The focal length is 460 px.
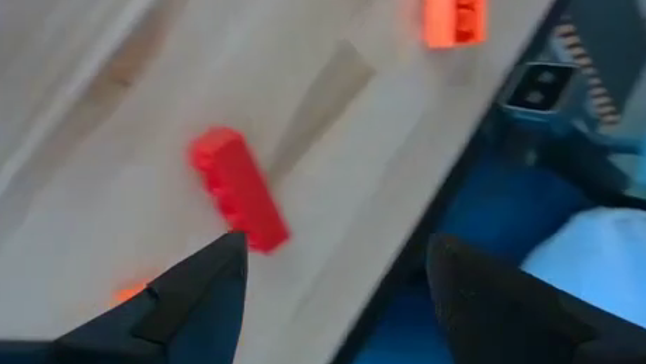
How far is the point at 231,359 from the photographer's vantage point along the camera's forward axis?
94mm

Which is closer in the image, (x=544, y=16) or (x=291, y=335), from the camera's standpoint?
(x=291, y=335)

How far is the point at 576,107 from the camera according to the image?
1.057 ft

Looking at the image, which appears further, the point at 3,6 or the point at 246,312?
the point at 246,312

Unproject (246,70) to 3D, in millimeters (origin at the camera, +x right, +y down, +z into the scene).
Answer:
(-42, -60, 244)

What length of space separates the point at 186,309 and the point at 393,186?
0.265 meters

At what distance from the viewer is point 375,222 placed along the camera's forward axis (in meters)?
0.318

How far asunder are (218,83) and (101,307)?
0.428 feet

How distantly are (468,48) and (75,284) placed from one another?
0.961ft

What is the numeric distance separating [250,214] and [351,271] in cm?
11.3

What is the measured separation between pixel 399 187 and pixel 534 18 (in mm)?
179

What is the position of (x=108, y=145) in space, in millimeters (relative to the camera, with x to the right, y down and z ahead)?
(-104, -18, 215)

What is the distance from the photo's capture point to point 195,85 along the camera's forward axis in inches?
9.10

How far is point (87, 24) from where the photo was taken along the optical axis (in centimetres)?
19.9

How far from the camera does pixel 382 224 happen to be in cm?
32.3

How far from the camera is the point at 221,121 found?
0.797 ft

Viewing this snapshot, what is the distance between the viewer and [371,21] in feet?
0.923

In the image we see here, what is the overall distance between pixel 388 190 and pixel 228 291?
0.243 m

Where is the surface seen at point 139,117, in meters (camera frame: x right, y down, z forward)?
(-0.091, -0.032, 0.220)

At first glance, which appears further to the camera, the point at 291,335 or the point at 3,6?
the point at 291,335

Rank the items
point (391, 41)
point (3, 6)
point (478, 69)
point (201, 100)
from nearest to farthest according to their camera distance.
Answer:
point (3, 6), point (201, 100), point (391, 41), point (478, 69)

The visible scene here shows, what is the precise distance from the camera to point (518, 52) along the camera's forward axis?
36.1 cm

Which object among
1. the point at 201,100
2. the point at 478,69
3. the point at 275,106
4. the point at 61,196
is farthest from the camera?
the point at 478,69
